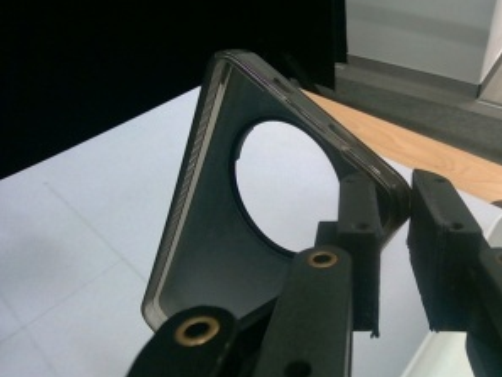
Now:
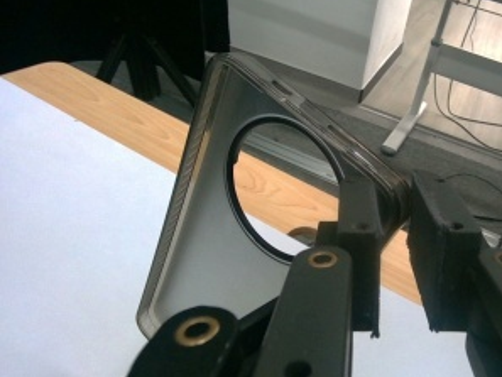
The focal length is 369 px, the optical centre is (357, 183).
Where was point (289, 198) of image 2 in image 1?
[480, 175]
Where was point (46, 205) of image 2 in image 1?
[290, 181]
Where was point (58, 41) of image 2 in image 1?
hidden
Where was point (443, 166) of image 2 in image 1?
out of view
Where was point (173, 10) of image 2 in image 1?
[307, 26]
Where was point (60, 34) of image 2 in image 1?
hidden
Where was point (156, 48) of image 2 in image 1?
[291, 62]
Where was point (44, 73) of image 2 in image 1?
hidden
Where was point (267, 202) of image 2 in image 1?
[460, 178]
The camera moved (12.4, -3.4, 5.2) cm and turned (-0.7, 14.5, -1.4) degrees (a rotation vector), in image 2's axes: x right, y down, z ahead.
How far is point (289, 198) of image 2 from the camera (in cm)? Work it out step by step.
Same point in image 1: (480, 175)
Lens distortion: small
Without the rotation = (480, 175) rotated by (0.7, -14.5, 1.4) degrees = (383, 173)
Parallax in x = 383 - 289 = 94 px
Pixels from centre = 383 - 357 = 26 px
Depth = (focal length * move right - pixels from centre * move ahead) / parallax = (369 * 12.4 - 26 * 5.2) / 94 = (4575.6 - 135.2) / 94 = 4440.4 / 94 = 47.2 cm
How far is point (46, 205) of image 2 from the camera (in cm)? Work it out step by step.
Same point in image 1: (290, 181)
Lens distortion: small
Without the rotation = (290, 181) rotated by (0.7, -14.5, 1.4) degrees = (187, 173)
Parallax in x = 187 - 46 = 141 px
Pixels from centre = 187 - 357 = -170 px
Depth = (focal length * move right - pixels from centre * move ahead) / parallax = (369 * 12.4 - (-170) * 5.2) / 141 = (4575.6 - (-884)) / 141 = 5459.6 / 141 = 38.7 cm
